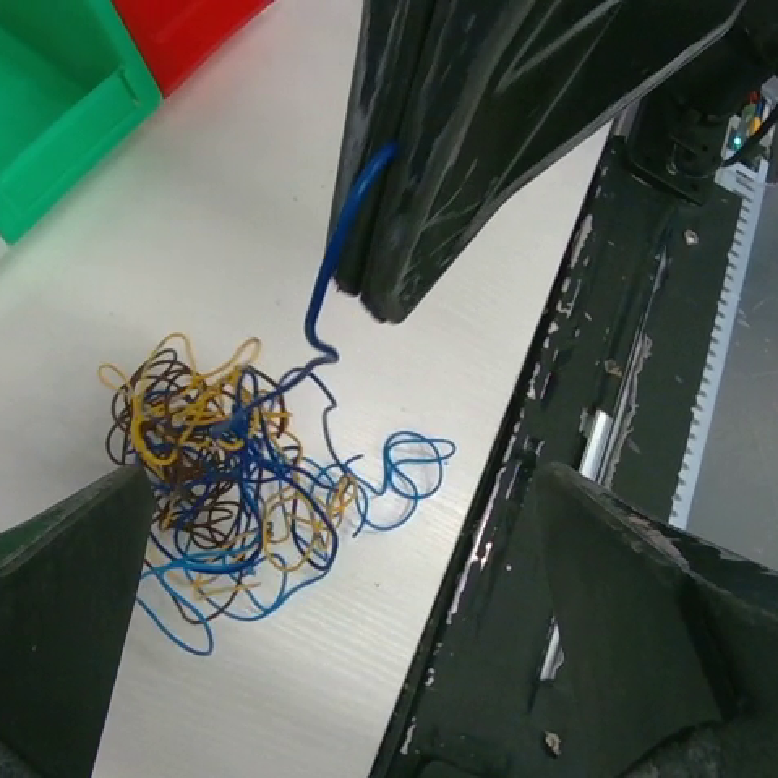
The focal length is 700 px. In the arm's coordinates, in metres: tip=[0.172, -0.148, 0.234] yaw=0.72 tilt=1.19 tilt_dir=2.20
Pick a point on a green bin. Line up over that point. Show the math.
Green bin: pixel (12, 80)
Going straight down, the gripper lands at: (248, 554)
Error right in the image ≈ -0.145 m
Error up in the image ≈ 0.263 m
Image right, in the arm's axes = (cos(yaw), sin(yaw)) = (cos(0.72), sin(0.72)) = (0.752, 0.659)
Image up, in the arm's axes = (-sin(yaw), cos(yaw)) = (-0.659, 0.752)
Move = error right × image right + error up × image up = -0.145 × (0.752, 0.659) + 0.263 × (-0.659, 0.752) = (-0.282, 0.102) m
Goal = tip + move = (0.172, -0.148) + (-0.282, 0.102) = (-0.110, -0.046) m
Length of the move = √((-0.282)² + 0.102²) = 0.300 m
Lined up before the move (within 0.02 m)? 0.300 ≥ 0.02, so no
